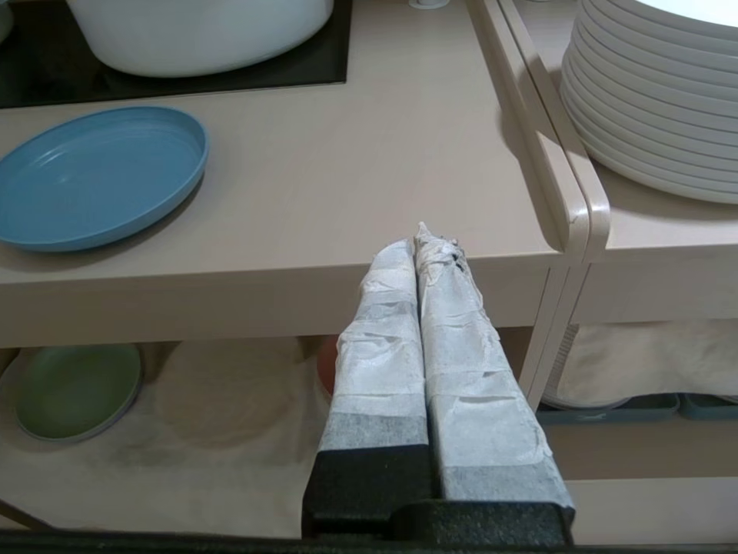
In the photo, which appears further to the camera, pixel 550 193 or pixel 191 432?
pixel 191 432

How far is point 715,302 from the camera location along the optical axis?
396mm

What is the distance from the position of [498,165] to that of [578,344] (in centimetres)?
29.2

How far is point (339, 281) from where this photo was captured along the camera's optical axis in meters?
0.365

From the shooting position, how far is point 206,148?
42.8 centimetres

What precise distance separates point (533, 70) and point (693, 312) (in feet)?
0.855

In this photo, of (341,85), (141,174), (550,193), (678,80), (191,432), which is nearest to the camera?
(678,80)

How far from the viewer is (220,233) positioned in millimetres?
386

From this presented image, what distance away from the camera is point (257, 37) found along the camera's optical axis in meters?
0.551

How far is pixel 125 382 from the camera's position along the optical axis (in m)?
0.802

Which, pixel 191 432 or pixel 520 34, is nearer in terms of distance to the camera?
pixel 520 34

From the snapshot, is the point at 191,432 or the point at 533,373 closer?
the point at 533,373

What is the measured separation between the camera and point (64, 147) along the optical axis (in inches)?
18.65

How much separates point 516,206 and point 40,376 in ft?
2.652

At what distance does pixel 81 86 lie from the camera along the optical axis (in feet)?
1.877

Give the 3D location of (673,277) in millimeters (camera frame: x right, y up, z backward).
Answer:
(233, 0, -374)

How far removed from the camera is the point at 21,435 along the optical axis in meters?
0.752

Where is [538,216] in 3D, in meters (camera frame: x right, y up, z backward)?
(0.128, 0.045, -0.372)

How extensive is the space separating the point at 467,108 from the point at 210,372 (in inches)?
22.78

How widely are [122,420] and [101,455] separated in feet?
0.181

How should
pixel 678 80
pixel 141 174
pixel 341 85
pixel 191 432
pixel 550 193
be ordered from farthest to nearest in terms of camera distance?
pixel 191 432 → pixel 341 85 → pixel 141 174 → pixel 550 193 → pixel 678 80

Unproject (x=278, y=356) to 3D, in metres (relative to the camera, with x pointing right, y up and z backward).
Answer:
(-0.148, -0.130, -0.808)

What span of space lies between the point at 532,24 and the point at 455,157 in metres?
0.293
